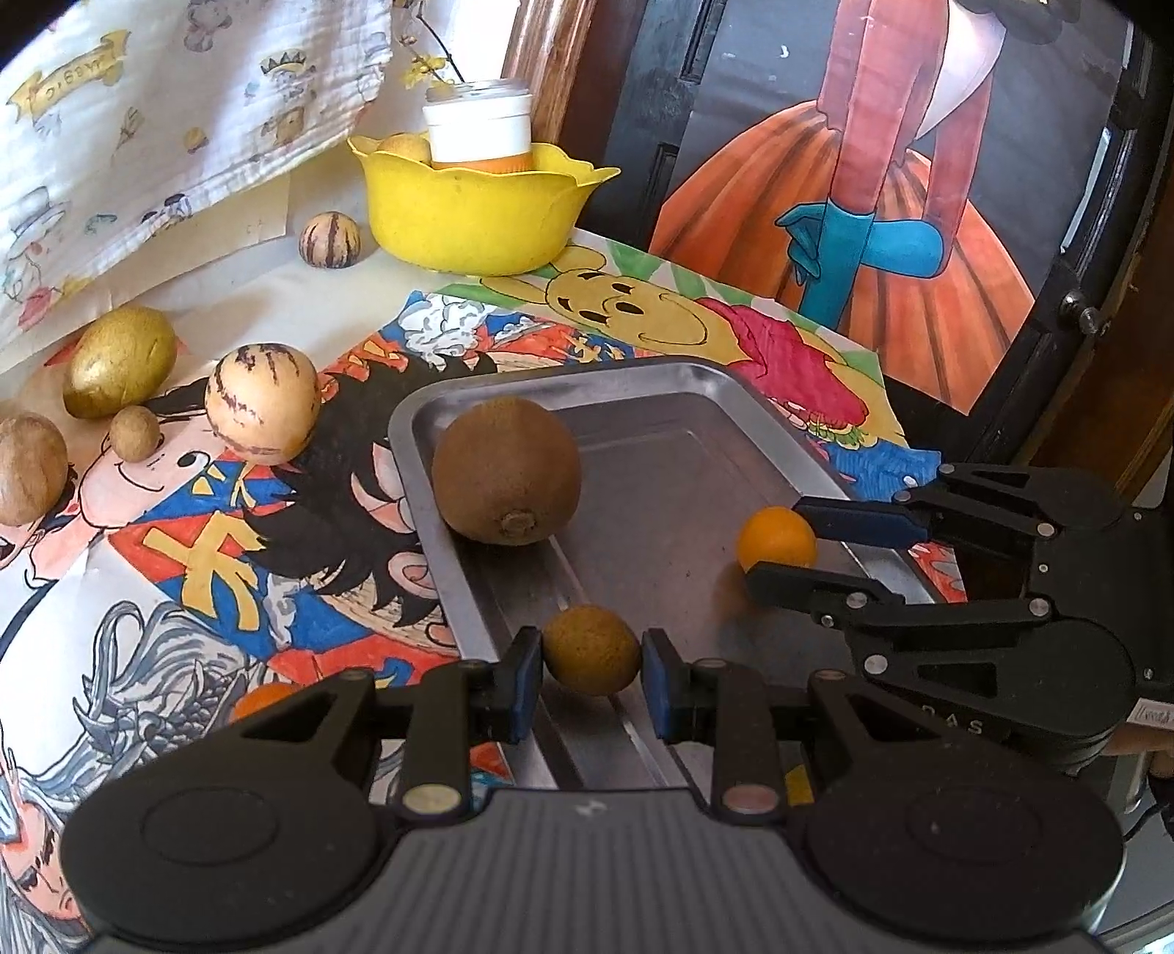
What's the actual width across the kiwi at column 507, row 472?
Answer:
2.1 in
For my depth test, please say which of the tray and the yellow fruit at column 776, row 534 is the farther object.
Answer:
the tray
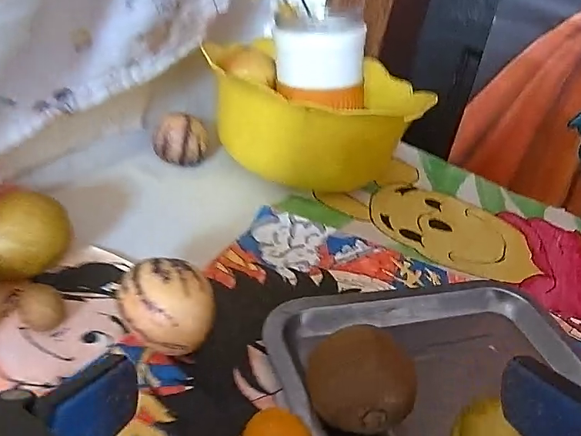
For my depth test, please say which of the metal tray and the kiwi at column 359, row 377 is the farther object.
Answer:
the metal tray
